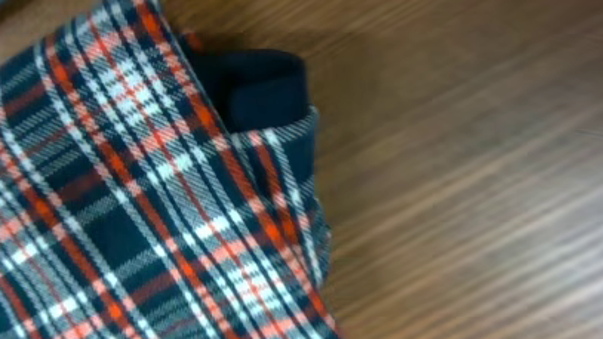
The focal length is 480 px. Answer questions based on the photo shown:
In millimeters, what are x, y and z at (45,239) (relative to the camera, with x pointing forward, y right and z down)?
(182, -104, 28)

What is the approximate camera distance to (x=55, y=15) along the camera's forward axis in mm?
208

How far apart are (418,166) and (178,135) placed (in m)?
0.108

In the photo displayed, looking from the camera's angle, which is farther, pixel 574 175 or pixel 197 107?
pixel 574 175

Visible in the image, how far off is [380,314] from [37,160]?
168mm

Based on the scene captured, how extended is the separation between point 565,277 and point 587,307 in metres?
0.018

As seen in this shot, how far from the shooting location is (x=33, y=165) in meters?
0.178

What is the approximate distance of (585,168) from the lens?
22.6 cm

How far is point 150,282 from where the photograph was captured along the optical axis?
0.184m

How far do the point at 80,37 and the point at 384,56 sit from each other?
124 mm

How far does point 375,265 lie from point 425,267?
0.023 m

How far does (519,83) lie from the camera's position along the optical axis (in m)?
0.219

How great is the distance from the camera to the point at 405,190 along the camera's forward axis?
0.224 meters

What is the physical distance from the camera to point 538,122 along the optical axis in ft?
0.728

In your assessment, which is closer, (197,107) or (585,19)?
(197,107)

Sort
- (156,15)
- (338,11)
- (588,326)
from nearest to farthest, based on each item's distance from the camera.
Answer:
(156,15) → (338,11) → (588,326)

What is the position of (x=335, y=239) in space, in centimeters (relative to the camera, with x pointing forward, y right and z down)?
(22.6, 1.5, 3.3)

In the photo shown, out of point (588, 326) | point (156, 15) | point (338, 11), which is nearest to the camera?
point (156, 15)

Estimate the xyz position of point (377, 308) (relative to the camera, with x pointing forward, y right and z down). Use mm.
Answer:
(232, 35, 67)

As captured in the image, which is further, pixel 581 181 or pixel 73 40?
pixel 581 181

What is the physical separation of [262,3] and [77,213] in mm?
117

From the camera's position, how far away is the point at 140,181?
179 millimetres

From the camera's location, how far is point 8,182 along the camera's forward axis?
0.179 m
